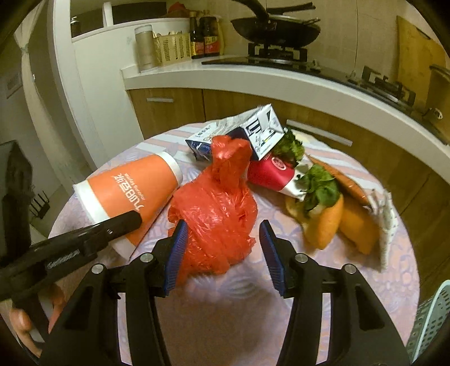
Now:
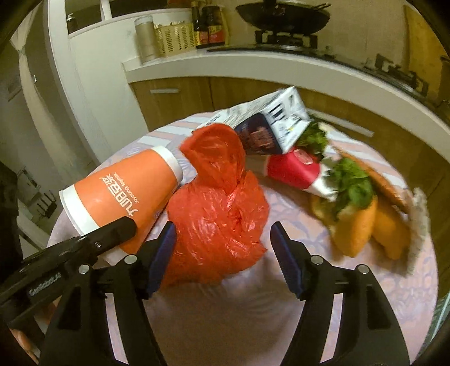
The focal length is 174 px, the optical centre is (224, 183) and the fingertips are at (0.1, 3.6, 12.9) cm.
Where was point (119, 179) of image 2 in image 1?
[129, 178]
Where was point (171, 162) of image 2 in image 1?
[173, 166]
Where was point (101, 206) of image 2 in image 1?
[112, 200]
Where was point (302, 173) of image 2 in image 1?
[277, 177]
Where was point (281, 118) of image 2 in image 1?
[258, 131]
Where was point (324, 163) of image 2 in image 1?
[297, 168]
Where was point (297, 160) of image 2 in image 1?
[273, 166]
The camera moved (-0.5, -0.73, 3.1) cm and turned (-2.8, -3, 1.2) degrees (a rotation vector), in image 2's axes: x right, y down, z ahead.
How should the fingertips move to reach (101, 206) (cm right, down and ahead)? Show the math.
Match in image 1: (112, 200)
Lens distortion: too large to triangulate
Depth ≈ 11.3 cm
Right of the camera ≈ -10.0 cm
Down from the camera ≈ 1.9 cm
Offset = (right, down, depth) − fingertips = (-10.0, 1.9, 11.3) − (0.1, 3.6, 12.9) = (-10.1, -1.7, -1.6) cm
If I closed now, would that point be between the fingertips? no
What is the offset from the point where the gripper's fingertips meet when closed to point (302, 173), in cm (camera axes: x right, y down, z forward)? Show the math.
Match in image 1: (277, 177)
Lens distortion: too large to triangulate
Depth ≈ 14.3 cm
Right of the camera ≈ 6.9 cm
Down from the camera ≈ -0.8 cm
Offset = (right, down, depth) − fingertips = (6.9, -0.8, 14.3) − (0.1, 3.6, 12.9) = (6.8, -4.4, 1.4) cm
If I closed now, would that point be between the fingertips? no
